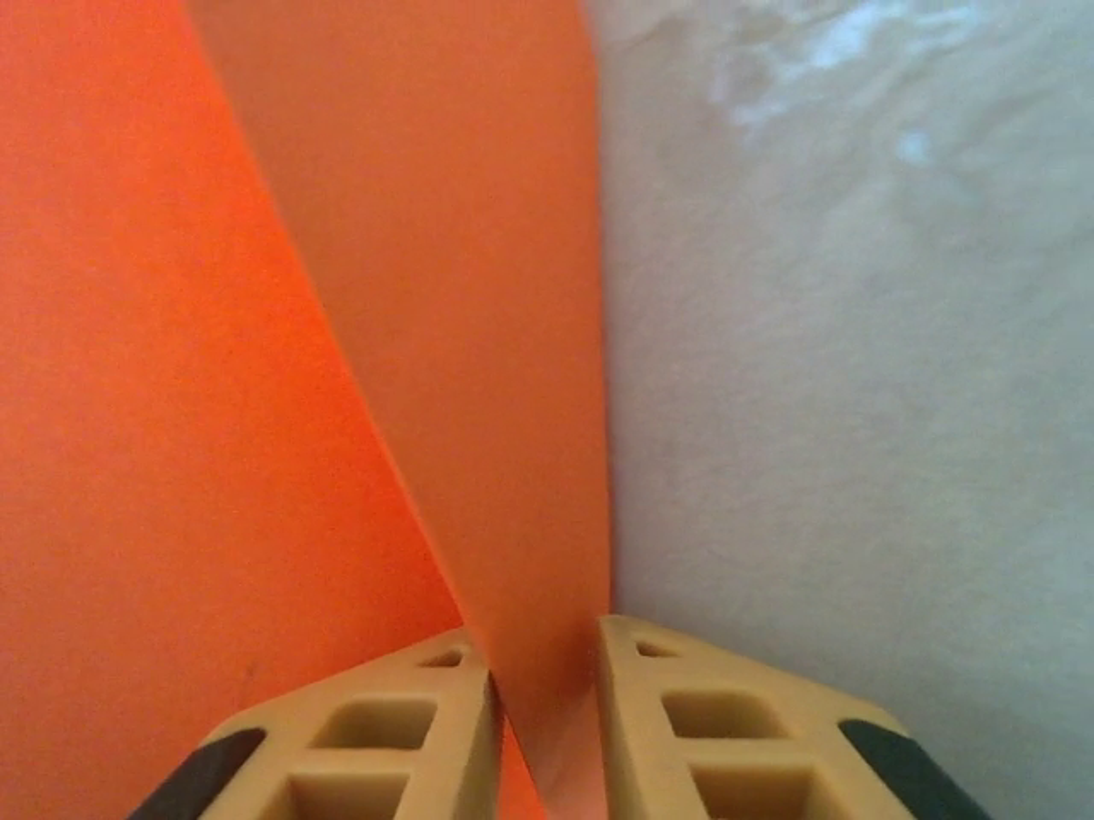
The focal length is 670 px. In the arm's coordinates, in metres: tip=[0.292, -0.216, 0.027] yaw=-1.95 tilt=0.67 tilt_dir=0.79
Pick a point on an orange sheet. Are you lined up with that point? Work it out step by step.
Orange sheet: pixel (419, 128)
Where the gripper would land, going straight down: (545, 648)
Offset right in the image ≈ -0.006 m
Offset up in the image ≈ 0.066 m
Image right, in the arm's axes = (cos(yaw), sin(yaw)) = (cos(-1.95), sin(-1.95)) = (-0.370, -0.929)
Image up, in the arm's axes = (-sin(yaw), cos(yaw)) = (0.929, -0.370)
Move = offset right × image right + offset up × image up = -0.006 × (-0.370, -0.929) + 0.066 × (0.929, -0.370) = (0.064, -0.019) m
Goal = tip + move = (0.292, -0.216) + (0.064, -0.019) = (0.356, -0.235) m
Length of the move = √(0.064² + (-0.019)²) = 0.067 m
Lined up (within 0.02 m)? 0.067 ≥ 0.02, so no
